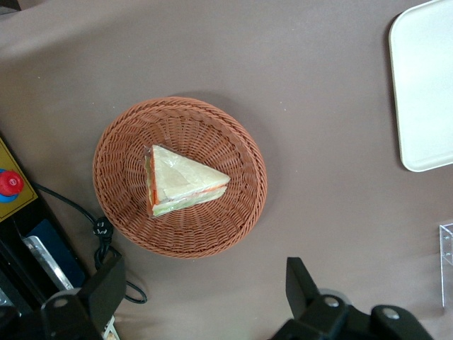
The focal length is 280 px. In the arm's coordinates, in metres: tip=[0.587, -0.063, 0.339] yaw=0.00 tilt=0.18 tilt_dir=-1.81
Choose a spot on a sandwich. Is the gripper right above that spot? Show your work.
Sandwich: at (182, 180)
Spot straight below the gripper: (228, 140)
Gap right in the image ~ -0.067 m
Gap up in the image ~ -0.048 m
Image right, in the arm's axes = (cos(yaw), sin(yaw)) = (cos(0.00), sin(0.00)) = (1.000, 0.000)
Image up, in the arm's axes = (-sin(yaw), cos(yaw)) = (0.000, 1.000)
Move = gap right * image right + gap up * image up = -0.067 * (1.000, 0.000) + (-0.048) * (0.000, 1.000) = (-0.067, -0.048) m
New position = tip + move = (0.587, -0.063) + (-0.067, -0.048) = (0.520, -0.111) m
Distance to move = sqrt((-0.067)**2 + (-0.048)**2) = 0.082 m
Lined up (within 0.02 m)? 0.082 >= 0.02, so no
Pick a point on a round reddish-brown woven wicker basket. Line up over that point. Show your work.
Round reddish-brown woven wicker basket: at (114, 142)
Spot straight below the gripper: (228, 140)
Gap right in the image ~ -0.186 m
Gap up in the image ~ 0.005 m
Image right, in the arm's axes = (cos(yaw), sin(yaw)) = (cos(0.00), sin(0.00)) = (1.000, 0.000)
Image up, in the arm's axes = (-sin(yaw), cos(yaw)) = (0.000, 1.000)
Move = gap right * image right + gap up * image up = -0.186 * (1.000, 0.000) + 0.005 * (0.000, 1.000) = (-0.186, 0.005) m
New position = tip + move = (0.587, -0.063) + (-0.186, 0.005) = (0.401, -0.058) m
Distance to move = sqrt((-0.186)**2 + 0.005**2) = 0.186 m
Lined up before the move (within 0.02 m)? 0.186 >= 0.02, so no
